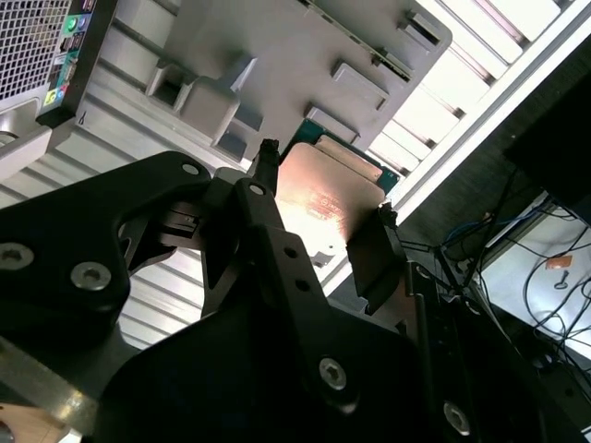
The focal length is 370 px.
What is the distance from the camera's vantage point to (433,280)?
0.12 metres

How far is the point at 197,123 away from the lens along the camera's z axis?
23.0cm

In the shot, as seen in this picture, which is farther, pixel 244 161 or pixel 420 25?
pixel 244 161

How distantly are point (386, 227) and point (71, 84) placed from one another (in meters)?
0.34

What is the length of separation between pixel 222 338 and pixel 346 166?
93 mm

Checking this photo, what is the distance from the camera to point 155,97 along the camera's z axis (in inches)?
12.72

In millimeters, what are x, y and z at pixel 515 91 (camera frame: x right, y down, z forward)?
(218, -126, 356)

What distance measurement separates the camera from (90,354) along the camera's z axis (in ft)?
0.20

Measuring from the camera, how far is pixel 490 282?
1.41 meters

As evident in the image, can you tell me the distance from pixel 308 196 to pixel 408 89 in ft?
0.84

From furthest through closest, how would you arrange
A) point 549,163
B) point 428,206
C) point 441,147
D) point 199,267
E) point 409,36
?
point 428,206, point 549,163, point 199,267, point 441,147, point 409,36

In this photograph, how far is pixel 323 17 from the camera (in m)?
0.32

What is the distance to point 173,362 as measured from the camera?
60 mm

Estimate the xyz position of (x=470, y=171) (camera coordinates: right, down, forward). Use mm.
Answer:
(639, -176, 1319)

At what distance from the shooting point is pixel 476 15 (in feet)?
1.06

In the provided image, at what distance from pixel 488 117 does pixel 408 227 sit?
1122mm

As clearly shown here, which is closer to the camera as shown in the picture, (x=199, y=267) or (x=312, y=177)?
(x=312, y=177)

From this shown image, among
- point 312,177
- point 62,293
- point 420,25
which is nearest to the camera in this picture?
point 62,293

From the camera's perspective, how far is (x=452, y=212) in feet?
4.64

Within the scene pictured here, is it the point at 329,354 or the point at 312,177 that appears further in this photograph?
the point at 312,177

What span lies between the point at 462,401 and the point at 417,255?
143.8cm

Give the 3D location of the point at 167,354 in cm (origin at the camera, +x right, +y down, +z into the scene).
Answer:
(-2.1, 2.3, 6.1)

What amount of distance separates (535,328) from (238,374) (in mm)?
1870
